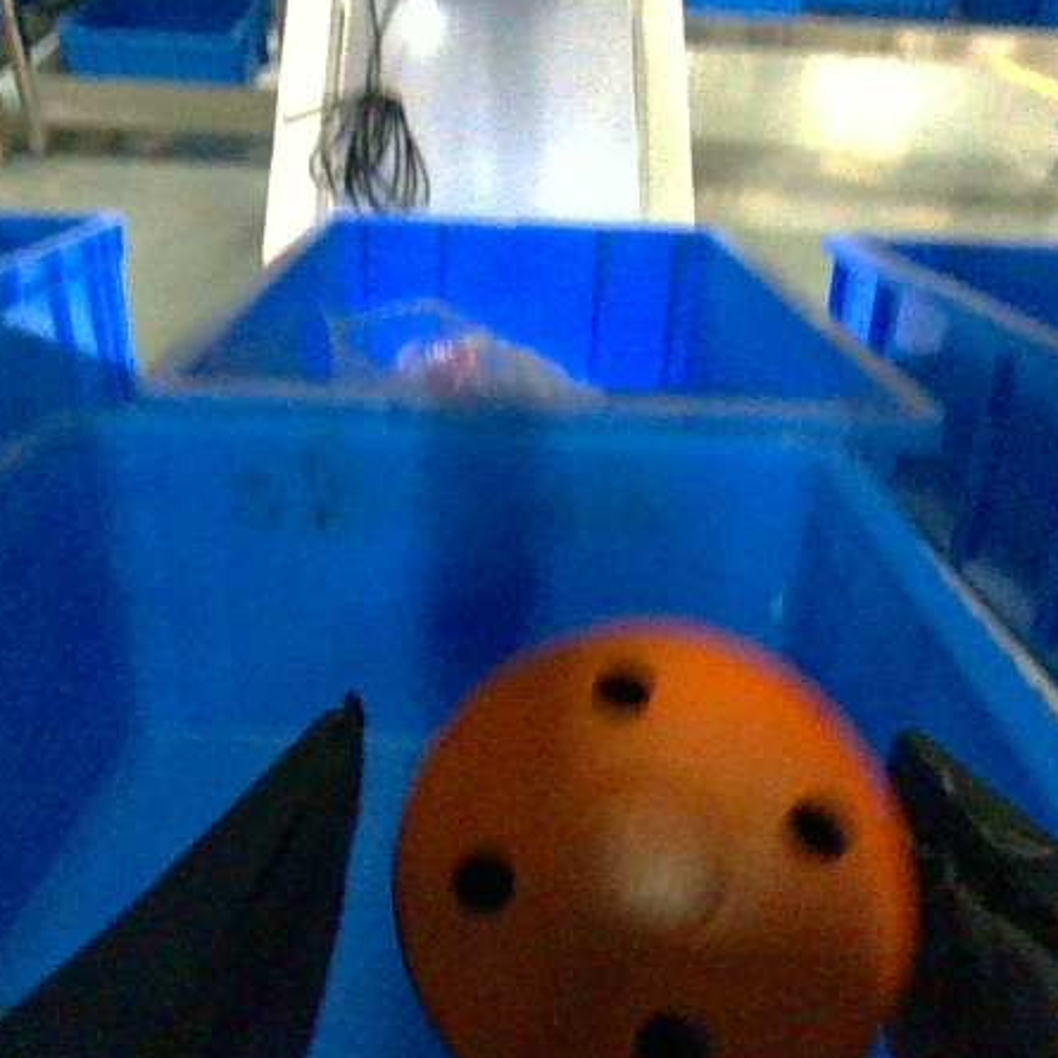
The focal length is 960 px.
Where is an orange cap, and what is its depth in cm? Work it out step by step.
Position in the image: (657, 859)
Endpoints: (395, 852), (911, 852)
Size in the image = 911 - 395 = 516 px
True size ≈ 4.2 cm
Distance = focal length · true size / size in the image = 960 · 4.2 / 516 = 7.8 cm
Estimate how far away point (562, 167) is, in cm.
101.5
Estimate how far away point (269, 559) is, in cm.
40.5
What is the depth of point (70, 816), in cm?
38.0
